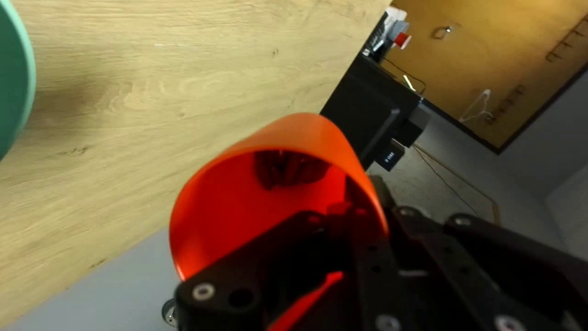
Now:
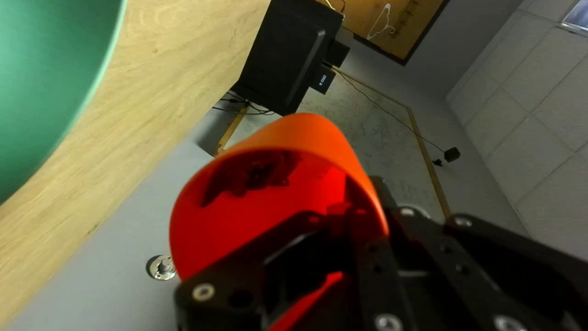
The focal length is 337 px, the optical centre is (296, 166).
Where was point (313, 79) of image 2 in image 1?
[379, 154]
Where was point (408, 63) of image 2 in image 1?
[503, 153]
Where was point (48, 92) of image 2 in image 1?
out of view
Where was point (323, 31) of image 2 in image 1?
[397, 110]
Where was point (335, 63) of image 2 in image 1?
[405, 142]
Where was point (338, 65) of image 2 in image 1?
[409, 144]
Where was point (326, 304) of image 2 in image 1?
on the gripper
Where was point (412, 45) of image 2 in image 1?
[510, 134]
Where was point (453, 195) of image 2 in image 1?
hidden
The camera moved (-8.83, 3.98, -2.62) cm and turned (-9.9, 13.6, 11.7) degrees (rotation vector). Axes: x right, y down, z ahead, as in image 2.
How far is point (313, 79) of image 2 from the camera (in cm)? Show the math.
Match in image 1: (379, 154)
Lens distortion: small
With the camera's turn undone = (379, 154) rotated by (9.9, -13.6, -11.7) degrees = (289, 88)
Disparity in x = 289 - 313 = -24 px
Pixels from centre = 289 - 296 = -7 px
Depth = (focal length · move right - pixels from centre · move ahead) / disparity = (337 · (-8.83) - (-7) · (-2.62)) / (-24) = (-2975.71 - 18.34) / (-24) = -2994.05 / (-24) = 124.8 cm
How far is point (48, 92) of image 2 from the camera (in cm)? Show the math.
Match in image 1: out of view, so can't triangulate
Depth by eye ≈ 14.6 cm
